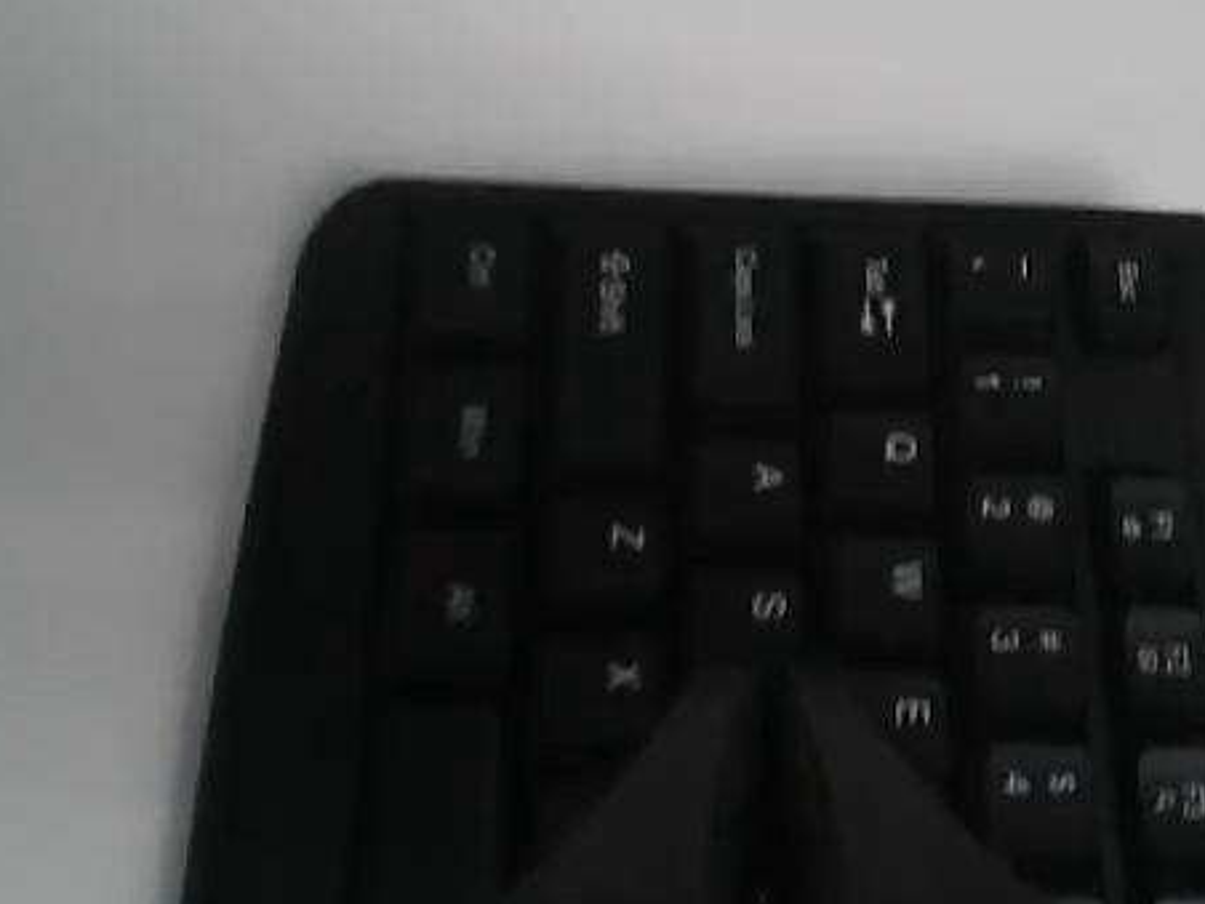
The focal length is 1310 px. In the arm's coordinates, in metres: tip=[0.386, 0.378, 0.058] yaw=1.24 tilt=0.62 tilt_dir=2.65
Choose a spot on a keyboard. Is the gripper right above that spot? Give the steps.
Keyboard: pixel (601, 444)
Spot straight below the gripper: (692, 808)
Offset right in the image ≈ -0.015 m
Offset up in the image ≈ 0.048 m
Image right, in the arm's axes = (cos(yaw), sin(yaw)) = (cos(1.24), sin(1.24)) = (0.325, 0.946)
Image up, in the arm's axes = (-sin(yaw), cos(yaw)) = (-0.946, 0.325)
Move = offset right × image right + offset up × image up = -0.015 × (0.325, 0.946) + 0.048 × (-0.946, 0.325) = (-0.050, 0.001) m
Target = tip + move = (0.386, 0.378) + (-0.050, 0.001) = (0.336, 0.379) m
Distance to move = √((-0.050)² + 0.001²) = 0.050 m
Lined up (within 0.02 m)? 0.050 ≥ 0.02, so no
